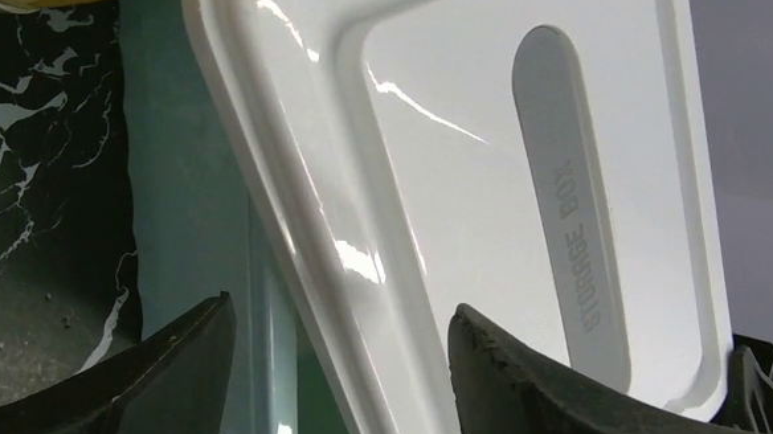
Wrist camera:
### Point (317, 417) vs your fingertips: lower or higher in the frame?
lower

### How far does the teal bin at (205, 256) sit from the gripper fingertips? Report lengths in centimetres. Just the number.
8.8

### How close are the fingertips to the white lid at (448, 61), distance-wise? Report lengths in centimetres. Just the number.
7.9

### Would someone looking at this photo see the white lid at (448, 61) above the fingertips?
yes

